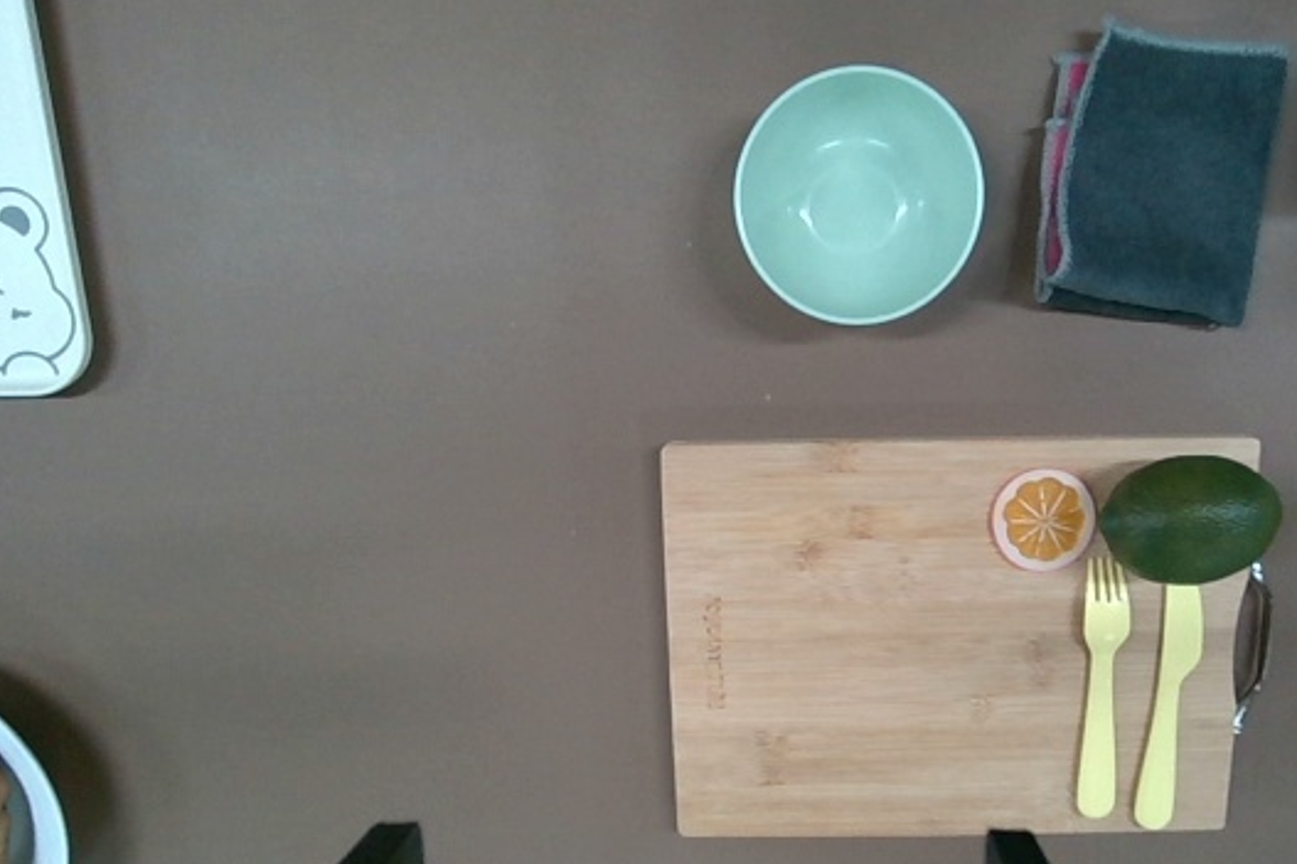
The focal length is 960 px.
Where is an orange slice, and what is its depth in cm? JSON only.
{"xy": [1042, 515], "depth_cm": 52.4}
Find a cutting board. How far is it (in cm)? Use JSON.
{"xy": [882, 680], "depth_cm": 55.0}
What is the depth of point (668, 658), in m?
0.56
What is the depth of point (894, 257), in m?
0.50
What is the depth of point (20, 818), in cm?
57.6
